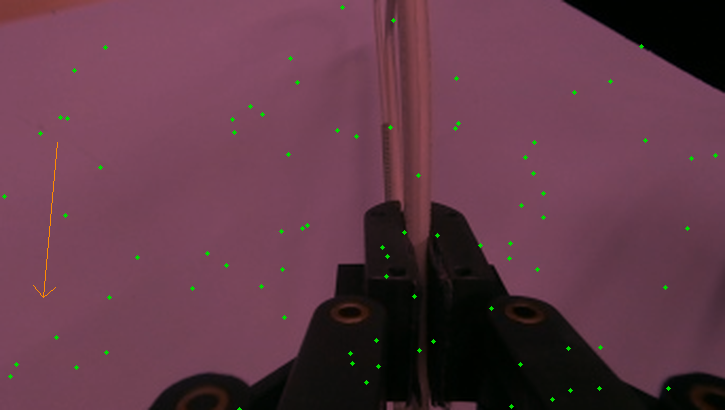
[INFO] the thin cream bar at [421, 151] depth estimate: 9 centimetres
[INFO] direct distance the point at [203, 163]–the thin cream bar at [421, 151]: 18 centimetres
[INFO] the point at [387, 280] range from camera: 8 centimetres
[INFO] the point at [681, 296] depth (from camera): 24 centimetres
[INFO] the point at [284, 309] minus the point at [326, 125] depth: -8 centimetres
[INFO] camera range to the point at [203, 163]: 24 centimetres
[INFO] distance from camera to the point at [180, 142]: 25 centimetres
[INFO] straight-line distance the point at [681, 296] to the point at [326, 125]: 22 centimetres
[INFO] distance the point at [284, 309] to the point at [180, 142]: 11 centimetres
